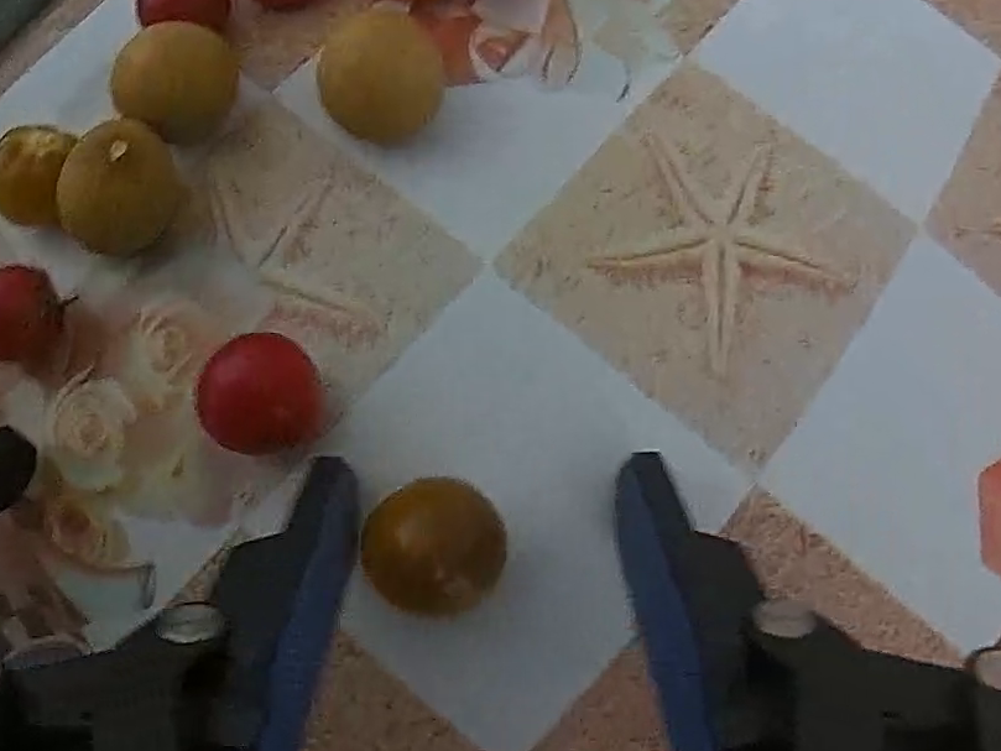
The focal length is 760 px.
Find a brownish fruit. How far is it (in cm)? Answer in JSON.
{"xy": [119, 187], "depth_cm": 13.0}
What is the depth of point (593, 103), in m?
0.15
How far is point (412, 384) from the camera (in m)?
0.14
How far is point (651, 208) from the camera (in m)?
0.15
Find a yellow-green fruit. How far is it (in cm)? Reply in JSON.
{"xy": [380, 76], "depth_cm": 13.7}
